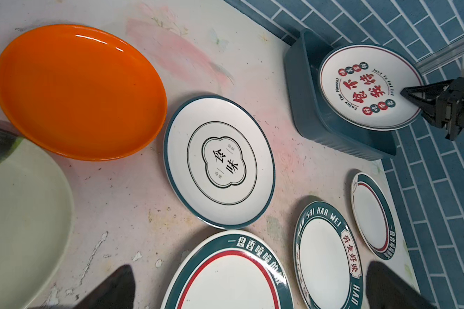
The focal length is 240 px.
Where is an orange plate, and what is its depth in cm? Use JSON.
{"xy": [81, 89], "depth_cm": 25.7}
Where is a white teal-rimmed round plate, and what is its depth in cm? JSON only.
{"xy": [229, 286], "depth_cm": 29.0}
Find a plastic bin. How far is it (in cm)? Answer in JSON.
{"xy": [320, 124], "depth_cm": 43.8}
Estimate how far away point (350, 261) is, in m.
0.445
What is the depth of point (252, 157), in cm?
38.2
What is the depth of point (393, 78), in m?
0.460
